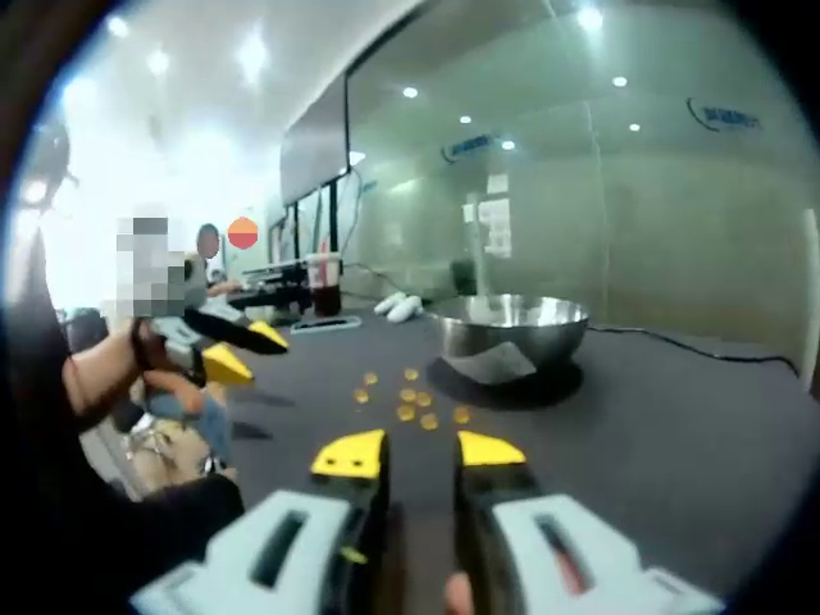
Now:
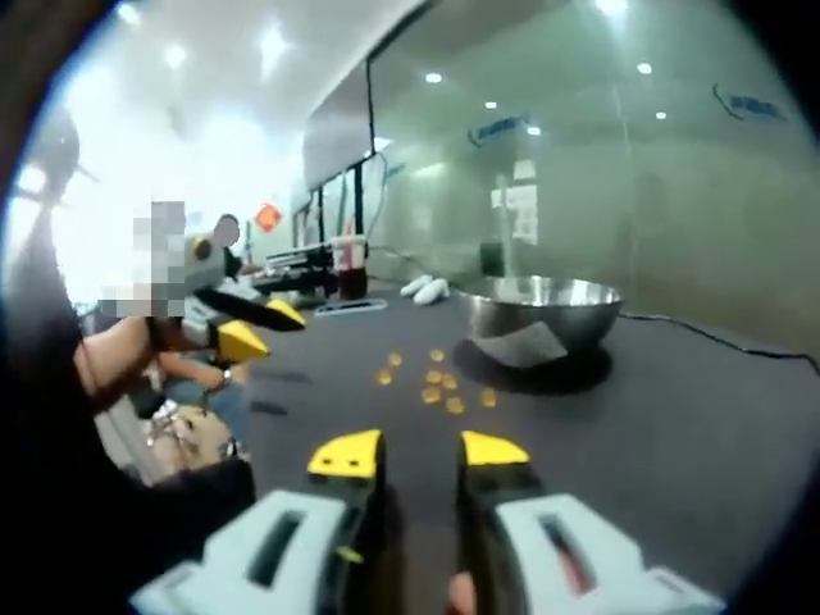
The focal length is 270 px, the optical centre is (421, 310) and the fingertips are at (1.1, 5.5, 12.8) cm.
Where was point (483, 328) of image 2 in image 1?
[455, 348]
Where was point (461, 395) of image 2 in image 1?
[435, 412]
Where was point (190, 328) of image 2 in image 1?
[174, 350]
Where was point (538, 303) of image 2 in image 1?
[508, 323]
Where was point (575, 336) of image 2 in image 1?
[544, 354]
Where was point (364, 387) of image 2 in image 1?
[341, 406]
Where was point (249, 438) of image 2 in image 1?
[229, 455]
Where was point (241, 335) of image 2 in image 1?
[225, 359]
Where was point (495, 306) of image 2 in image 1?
[465, 328]
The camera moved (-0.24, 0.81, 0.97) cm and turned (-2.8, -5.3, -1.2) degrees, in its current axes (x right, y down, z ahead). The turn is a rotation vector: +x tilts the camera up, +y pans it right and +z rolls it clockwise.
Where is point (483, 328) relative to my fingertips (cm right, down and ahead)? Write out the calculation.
Same point in image 1: (455, 348)
Lens distortion: small
With the camera's turn undone = (455, 348) rotated by (2.8, 5.3, 1.2) degrees = (480, 336)
Parallax in y = 336 − 328 = 8 px, too small to triangulate
Estimated depth ≈ 24.8 cm
Right of the camera ≈ 5.9 cm
Down from the camera ≈ 1.7 cm
Offset = (right, down, depth) − fingertips = (5.9, 1.7, 24.8) − (1.1, 5.5, 12.8) = (4.8, -3.8, 12.0) cm
Would the fingertips close on that exact spot? no
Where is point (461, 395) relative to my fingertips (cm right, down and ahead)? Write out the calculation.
Same point in image 1: (435, 412)
Lens distortion: small
With the camera's turn undone = (435, 412) rotated by (2.8, 5.3, 1.2) degrees = (458, 399)
Parallax in y = 399 − 395 = 4 px, too small to triangulate
Estimated depth ≈ 24.5 cm
Right of the camera ≈ 3.9 cm
Down from the camera ≈ 8.1 cm
Offset = (right, down, depth) − fingertips = (3.9, 8.1, 24.5) − (1.1, 5.5, 12.8) = (2.8, 2.6, 11.7) cm
Would the fingertips close on that exact spot? no
